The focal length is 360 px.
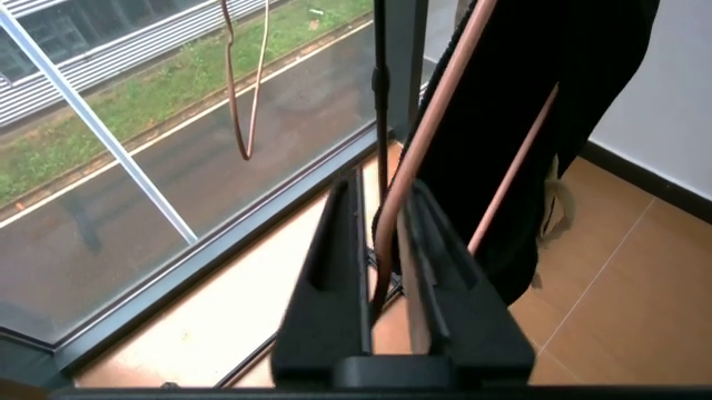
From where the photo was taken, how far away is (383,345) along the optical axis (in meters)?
1.15

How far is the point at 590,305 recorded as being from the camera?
1175 millimetres

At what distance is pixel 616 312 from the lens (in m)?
1.15

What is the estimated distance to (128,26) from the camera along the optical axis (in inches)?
29.96

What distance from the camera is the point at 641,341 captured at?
1.09 metres

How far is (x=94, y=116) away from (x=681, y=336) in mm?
1719

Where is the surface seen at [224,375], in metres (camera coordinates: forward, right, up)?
(1.116, -0.398, -0.540)

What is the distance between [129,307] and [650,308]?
1.71 meters

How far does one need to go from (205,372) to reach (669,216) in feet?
5.66

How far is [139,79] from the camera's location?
0.85 m

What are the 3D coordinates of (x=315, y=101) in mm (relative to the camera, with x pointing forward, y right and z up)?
(1320, -136, 361)

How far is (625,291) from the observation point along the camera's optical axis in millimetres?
1191

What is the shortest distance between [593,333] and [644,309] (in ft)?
0.66

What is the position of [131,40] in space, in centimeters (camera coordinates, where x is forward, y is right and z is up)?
(78.4, -48.1, 35.0)

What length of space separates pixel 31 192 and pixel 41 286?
1.046 feet

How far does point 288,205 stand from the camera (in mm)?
1441

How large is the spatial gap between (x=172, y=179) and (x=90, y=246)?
28.9 centimetres

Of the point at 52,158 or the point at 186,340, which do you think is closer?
the point at 52,158

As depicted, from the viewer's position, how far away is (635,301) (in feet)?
3.83

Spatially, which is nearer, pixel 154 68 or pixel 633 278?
pixel 154 68

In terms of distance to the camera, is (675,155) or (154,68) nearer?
(154,68)
